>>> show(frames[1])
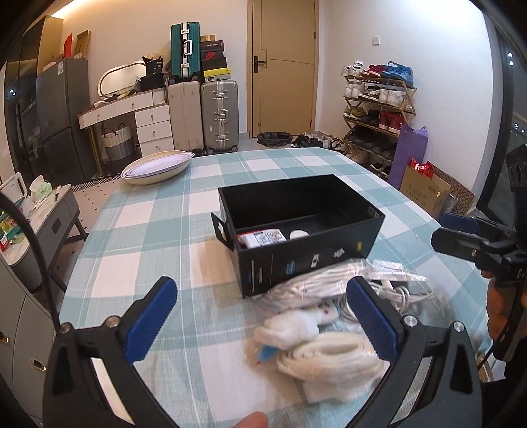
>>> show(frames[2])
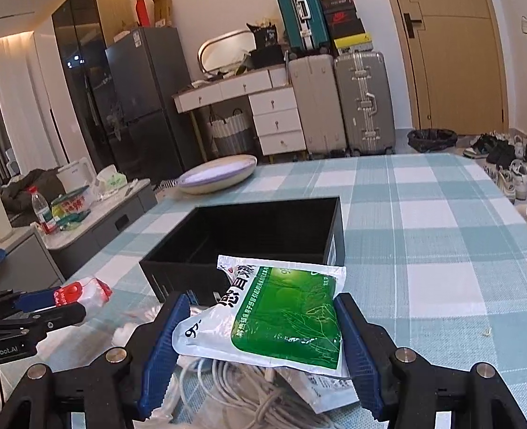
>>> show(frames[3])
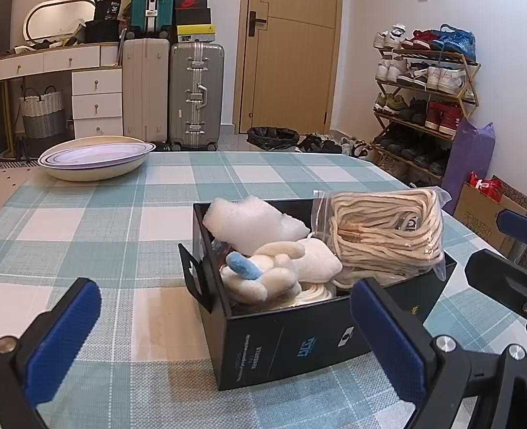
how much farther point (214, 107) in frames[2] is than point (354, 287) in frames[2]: 2.23 metres
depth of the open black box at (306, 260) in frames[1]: 0.20 metres
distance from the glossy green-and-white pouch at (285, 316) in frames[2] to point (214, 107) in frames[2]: 2.65 metres
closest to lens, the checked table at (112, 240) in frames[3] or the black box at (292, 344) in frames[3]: the black box
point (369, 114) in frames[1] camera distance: 1.42 metres
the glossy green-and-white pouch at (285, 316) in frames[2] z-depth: 0.10 metres
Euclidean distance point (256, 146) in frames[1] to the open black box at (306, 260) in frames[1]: 2.09 metres
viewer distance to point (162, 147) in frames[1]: 1.72 metres
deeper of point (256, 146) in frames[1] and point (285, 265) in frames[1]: point (256, 146) in frames[1]
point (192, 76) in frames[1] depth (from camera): 1.44 metres
